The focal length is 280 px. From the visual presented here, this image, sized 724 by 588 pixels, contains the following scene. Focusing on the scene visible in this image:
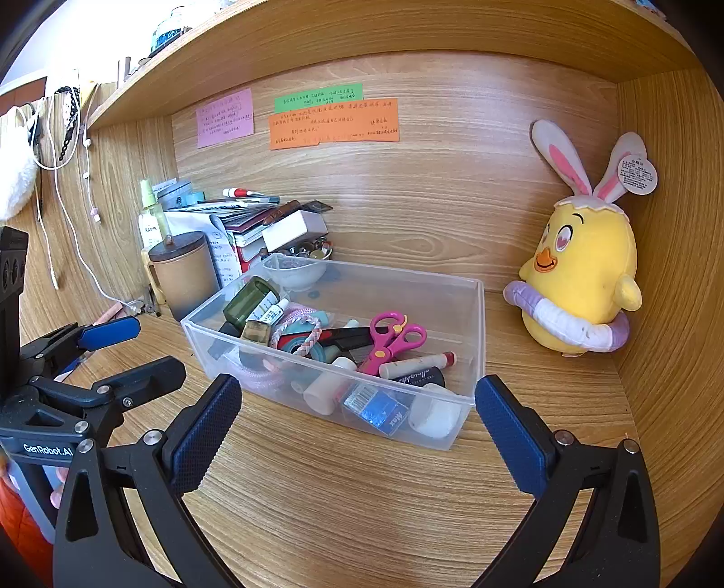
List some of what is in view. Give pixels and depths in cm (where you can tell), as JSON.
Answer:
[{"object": "brown lidded mug", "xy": [183, 272], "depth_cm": 31.9}, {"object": "lipstick", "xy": [419, 364], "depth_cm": 24.1}, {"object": "clear plastic bin", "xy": [475, 317]}, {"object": "dark green jar", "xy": [248, 302], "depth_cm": 26.9}, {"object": "yellow plush chick", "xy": [584, 281], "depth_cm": 19.6}]

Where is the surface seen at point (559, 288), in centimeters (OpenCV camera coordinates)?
(19.5, -1.1, 21.8)

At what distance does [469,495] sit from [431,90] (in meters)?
0.433

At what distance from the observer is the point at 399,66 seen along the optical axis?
27.1 cm

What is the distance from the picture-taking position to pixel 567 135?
237mm

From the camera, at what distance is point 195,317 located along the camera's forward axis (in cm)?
23.9

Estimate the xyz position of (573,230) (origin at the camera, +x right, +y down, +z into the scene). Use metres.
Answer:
(0.214, -0.069, 0.209)

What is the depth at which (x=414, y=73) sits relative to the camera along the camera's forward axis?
0.891 ft

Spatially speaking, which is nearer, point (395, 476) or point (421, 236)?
point (395, 476)

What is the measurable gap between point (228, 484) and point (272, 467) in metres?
0.041

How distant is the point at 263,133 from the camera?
1.256 feet

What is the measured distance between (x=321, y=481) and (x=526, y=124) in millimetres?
444

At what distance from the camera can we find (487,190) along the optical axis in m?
0.326

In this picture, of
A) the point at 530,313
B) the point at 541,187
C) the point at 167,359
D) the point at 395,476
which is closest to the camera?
the point at 167,359

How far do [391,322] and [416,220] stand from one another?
0.526 feet

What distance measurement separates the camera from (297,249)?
402 mm

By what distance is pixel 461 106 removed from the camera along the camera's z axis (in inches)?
10.92

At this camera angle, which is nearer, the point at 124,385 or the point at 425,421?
the point at 124,385
